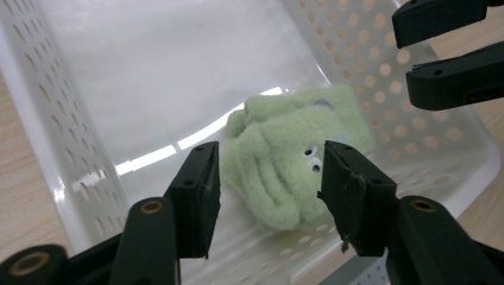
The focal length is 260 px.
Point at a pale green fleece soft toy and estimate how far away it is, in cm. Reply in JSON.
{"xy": [281, 130], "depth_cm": 14.3}
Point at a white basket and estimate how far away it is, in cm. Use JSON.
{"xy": [130, 73], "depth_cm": 19.0}
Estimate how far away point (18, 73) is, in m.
0.098
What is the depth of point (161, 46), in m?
0.203
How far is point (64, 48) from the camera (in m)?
0.182
